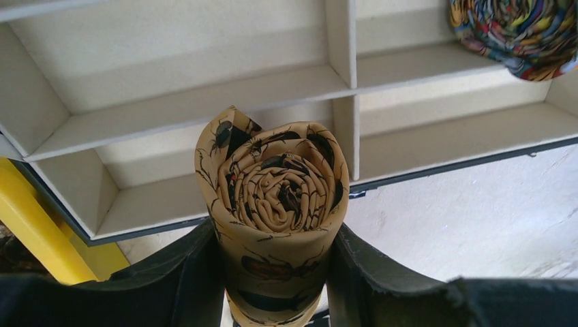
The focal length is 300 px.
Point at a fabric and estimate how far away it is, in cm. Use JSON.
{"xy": [273, 177], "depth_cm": 11.8}
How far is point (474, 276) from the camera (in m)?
0.363
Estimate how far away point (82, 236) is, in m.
0.171
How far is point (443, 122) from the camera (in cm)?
21.7
